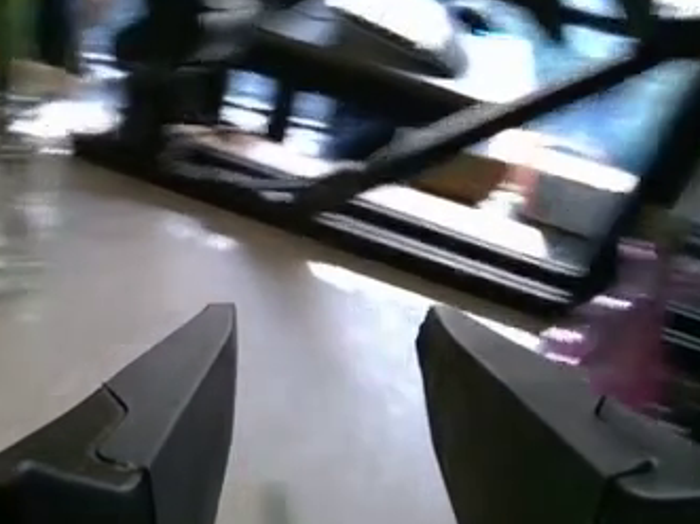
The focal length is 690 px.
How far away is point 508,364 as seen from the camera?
0.286 ft

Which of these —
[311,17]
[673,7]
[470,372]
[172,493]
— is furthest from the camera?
[311,17]

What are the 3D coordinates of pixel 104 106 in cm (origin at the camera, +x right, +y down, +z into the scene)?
(-21.0, -13.3, 55.8)

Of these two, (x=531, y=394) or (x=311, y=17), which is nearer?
(x=531, y=394)

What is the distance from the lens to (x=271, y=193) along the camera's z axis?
0.532 metres

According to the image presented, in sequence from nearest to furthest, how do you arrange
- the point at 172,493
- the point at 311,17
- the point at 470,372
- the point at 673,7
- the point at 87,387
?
the point at 172,493 < the point at 470,372 < the point at 87,387 < the point at 673,7 < the point at 311,17

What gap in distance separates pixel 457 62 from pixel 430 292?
0.466 metres

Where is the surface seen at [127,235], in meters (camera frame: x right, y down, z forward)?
(-0.151, -0.018, 0.450)

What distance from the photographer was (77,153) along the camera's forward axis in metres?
0.521

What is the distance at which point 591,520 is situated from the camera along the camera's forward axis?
65 millimetres

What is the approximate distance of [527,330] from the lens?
0.521m

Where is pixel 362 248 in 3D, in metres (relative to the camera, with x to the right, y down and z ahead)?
(0.008, -0.011, 0.538)

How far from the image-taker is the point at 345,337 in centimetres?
43.1

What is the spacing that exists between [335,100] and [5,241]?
542 millimetres

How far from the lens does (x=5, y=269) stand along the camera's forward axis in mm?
353

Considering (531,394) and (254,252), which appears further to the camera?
(254,252)

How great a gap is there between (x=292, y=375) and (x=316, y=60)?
0.524 meters

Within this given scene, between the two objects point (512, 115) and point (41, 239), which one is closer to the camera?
point (41, 239)

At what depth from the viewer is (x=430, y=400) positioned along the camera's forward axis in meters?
0.102

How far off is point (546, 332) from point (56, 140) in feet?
1.201

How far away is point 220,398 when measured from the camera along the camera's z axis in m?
0.089

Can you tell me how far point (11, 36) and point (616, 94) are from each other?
1.234 ft

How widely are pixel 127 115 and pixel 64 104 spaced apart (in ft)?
0.325
